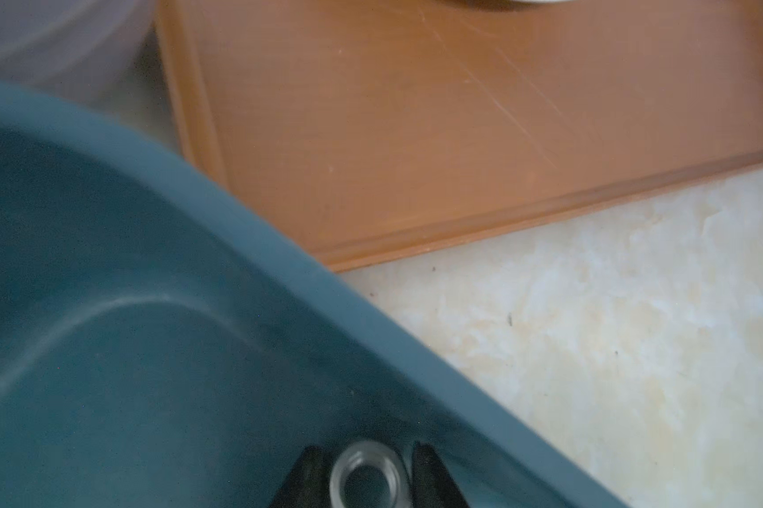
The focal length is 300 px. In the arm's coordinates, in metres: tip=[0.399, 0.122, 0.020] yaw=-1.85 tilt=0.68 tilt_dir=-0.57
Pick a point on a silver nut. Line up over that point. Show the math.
Silver nut: at (365, 486)
Going straight down, the gripper lands at: (370, 451)
Offset right in the picture: about -0.002 m
Offset up in the picture: about -0.009 m
Picture right, in the arm's axes = (cos(yaw), sin(yaw)) = (cos(-1.85), sin(-1.85)) = (-0.276, -0.961)
Picture up, in the arm's axes = (-sin(yaw), cos(yaw)) = (0.961, -0.276)
Move = offset right * picture right + offset up * picture up = -0.002 * (-0.276, -0.961) + (-0.009) * (0.961, -0.276) = (-0.008, 0.004) m
Target = tip + move = (0.399, 0.122) + (-0.008, 0.004) = (0.391, 0.126) m
Distance to move = sqrt((-0.008)^2 + 0.004^2) = 0.009 m
Lined up before the move (within 0.02 m)? 0.009 < 0.02, so yes
